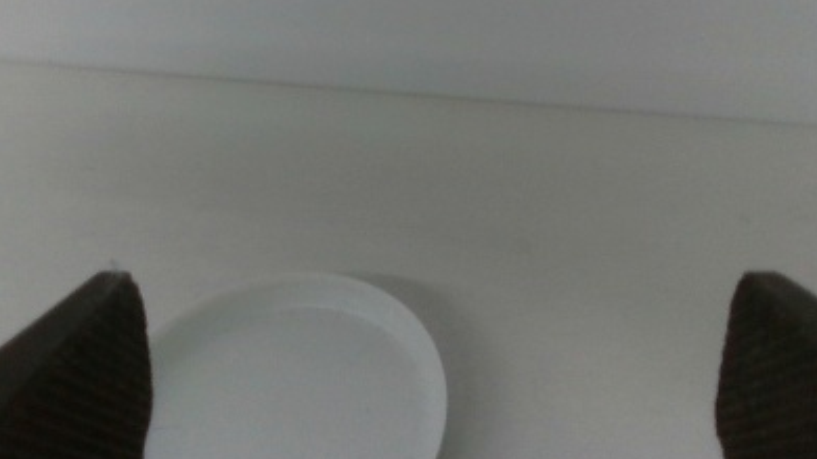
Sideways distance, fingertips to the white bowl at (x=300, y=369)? Around 5.4 cm to the left.
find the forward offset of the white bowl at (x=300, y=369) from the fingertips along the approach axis Still 33.2 cm.
